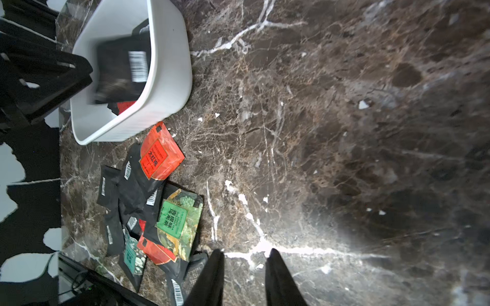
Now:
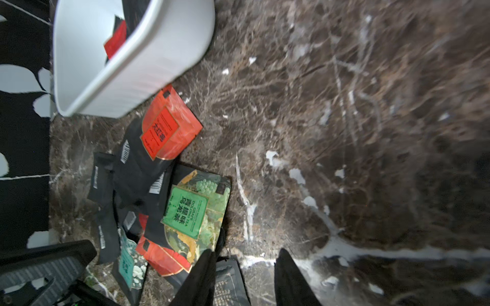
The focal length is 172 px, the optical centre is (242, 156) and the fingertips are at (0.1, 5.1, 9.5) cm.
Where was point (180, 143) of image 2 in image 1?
[169, 168]
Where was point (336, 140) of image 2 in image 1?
[264, 178]
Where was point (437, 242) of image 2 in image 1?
[310, 244]
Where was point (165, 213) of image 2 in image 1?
[158, 220]
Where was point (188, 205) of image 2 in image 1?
[174, 214]
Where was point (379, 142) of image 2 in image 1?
[285, 182]
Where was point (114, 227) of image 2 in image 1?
[120, 227]
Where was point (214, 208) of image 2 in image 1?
[192, 217]
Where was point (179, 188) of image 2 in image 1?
[168, 201]
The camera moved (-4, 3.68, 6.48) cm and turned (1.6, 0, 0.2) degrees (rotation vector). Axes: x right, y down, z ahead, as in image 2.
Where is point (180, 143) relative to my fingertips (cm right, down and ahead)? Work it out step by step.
Match in image 1: (169, 168)
Lens distortion: small
With the camera's turn undone = (169, 168) rotated by (-1.6, 0, -0.2) degrees = (169, 173)
Shift in y = 173 - 143 = 30 px
Pixels from centre = 173 - 156 = 17 px
Depth = (focal length * move down - pixels from centre * move ahead) / shift = (172 * 3.68 - 17 * 6.48) / 30 = (632.96 - 110.16) / 30 = 522.8 / 30 = 17.4 cm
Right of the camera = (x - centre x) * depth / focal length = (180 - 242) * 17.4 / 172 = -6.3 cm
Down from the camera = (y - centre y) * depth / focal length = (143 - 156) * 17.4 / 172 = -1.3 cm
Offset = (right, down, depth) - fingertips = (-6.3, -1.3, 17.4) - (0.1, 5.1, 9.5) = (-6.4, -6.4, 7.9) cm
Between the fingers? no
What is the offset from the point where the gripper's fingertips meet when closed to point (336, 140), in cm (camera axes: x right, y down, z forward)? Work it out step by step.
Match in image 1: (264, 178)
Lens distortion: small
With the camera's turn undone = (264, 178) rotated by (-1.6, 0, -0.2) degrees = (264, 183)
Shift in x = 264 - 336 = -72 px
Pixels from centre = 264 - 242 = 22 px
Depth = (focal length * move right - pixels from centre * move ahead) / shift = (172 * (-4) - 22 * 6.48) / (-72) = (-688 - 142.56) / (-72) = -830.56 / (-72) = 11.5 cm
Right of the camera = (x - centre x) * depth / focal length = (336 - 242) * 11.5 / 172 = 6.3 cm
Down from the camera = (y - centre y) * depth / focal length = (140 - 156) * 11.5 / 172 = -1.1 cm
Offset = (right, down, depth) - fingertips = (6.3, -1.1, 11.5) - (0.1, 5.1, 9.5) = (6.2, -6.2, 2.0) cm
Between the fingers? no
